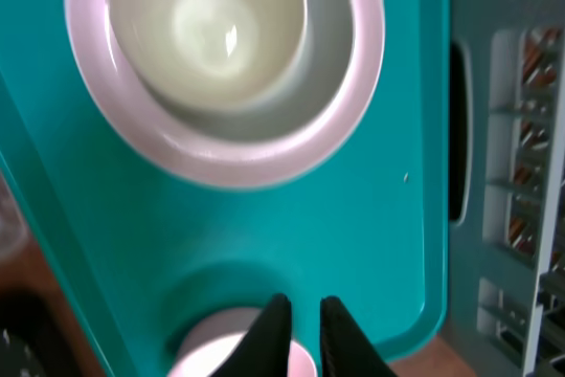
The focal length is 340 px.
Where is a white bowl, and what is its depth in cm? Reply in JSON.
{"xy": [213, 50], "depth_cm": 21.6}
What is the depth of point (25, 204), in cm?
21.0
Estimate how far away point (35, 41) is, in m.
0.194
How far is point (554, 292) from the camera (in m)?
0.287
